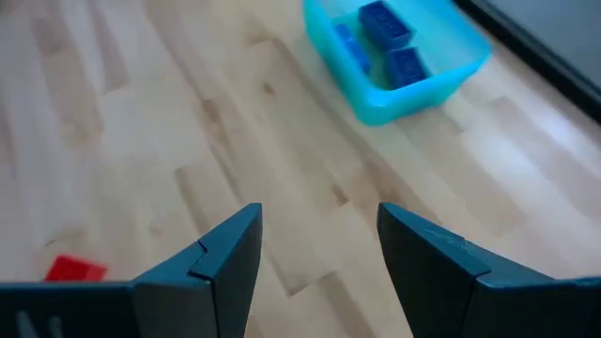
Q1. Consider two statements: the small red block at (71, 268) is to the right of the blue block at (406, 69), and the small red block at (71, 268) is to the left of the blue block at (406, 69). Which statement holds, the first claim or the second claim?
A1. the second claim

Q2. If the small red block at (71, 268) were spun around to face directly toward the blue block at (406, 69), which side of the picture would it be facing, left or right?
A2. right

